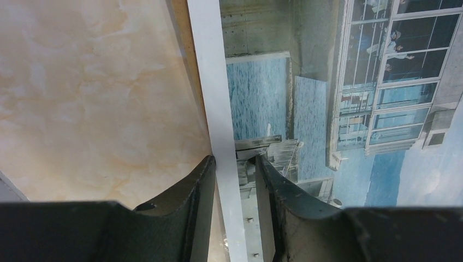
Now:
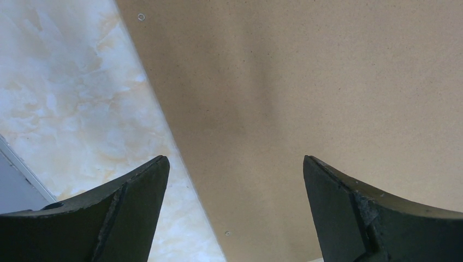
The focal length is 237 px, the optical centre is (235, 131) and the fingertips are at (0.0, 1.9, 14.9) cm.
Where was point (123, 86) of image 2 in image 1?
[154, 62]
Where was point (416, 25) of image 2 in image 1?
out of view
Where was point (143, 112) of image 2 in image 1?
[182, 105]
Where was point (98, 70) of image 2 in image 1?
[118, 33]
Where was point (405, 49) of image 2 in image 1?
out of view
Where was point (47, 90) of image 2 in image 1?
[32, 59]
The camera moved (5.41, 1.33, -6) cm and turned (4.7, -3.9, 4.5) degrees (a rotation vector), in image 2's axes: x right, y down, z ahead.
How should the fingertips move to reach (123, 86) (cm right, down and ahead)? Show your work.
Same point in image 1: (154, 62)
Lens distortion: small
With the camera's turn undone = (154, 62) rotated by (-4.7, 3.9, -4.5) degrees = (169, 89)
Parallax in x = 169 - 123 = 46 px
Pixels from centre = 169 - 235 = -66 px
Depth = (focal length · move right - pixels from centre · move ahead) / parallax = (237 · 5.41 - (-66) · (-6)) / 46 = (1282.17 - 396) / 46 = 886.17 / 46 = 19.3 cm
Right of the camera = (x - centre x) · depth / focal length = (123 - 235) · 19.3 / 237 = -9.1 cm
Down from the camera = (y - centre y) · depth / focal length = (86 - 131) · 19.3 / 237 = -3.7 cm
From the fingertips = (right, down, depth) - fingertips = (-9.1, -3.7, 19.3) - (0.0, 1.9, 14.9) = (-9.1, -5.6, 4.4) cm
Is that point where the fingertips would close? no
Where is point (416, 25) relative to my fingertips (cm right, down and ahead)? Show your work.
Same point in image 1: out of view, so can't triangulate
Depth by eye ≈ 18.1 cm
Right of the camera ≈ 14.1 cm
Down from the camera ≈ -8.2 cm
From the fingertips = (right, down, depth) - fingertips = (14.1, -8.2, 18.1) - (0.0, 1.9, 14.9) = (14.1, -10.1, 3.2) cm
Is that point where the fingertips would close? no
